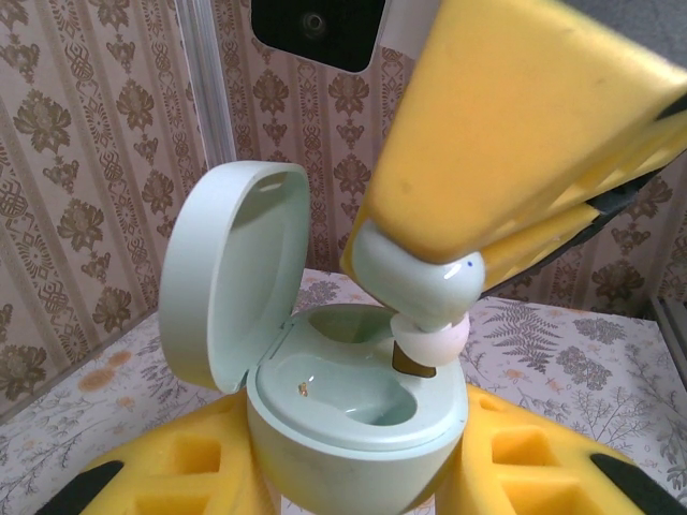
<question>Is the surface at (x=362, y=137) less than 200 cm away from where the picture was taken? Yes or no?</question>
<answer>yes</answer>
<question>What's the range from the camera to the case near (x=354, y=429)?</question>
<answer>Depth: 6.8 cm.</answer>
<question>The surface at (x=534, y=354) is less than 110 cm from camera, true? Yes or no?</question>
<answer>yes</answer>
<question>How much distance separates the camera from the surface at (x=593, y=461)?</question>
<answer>The camera is 6.7 cm from the surface at (x=593, y=461).</answer>
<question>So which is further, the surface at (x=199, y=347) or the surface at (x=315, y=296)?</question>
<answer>It would be the surface at (x=315, y=296).</answer>
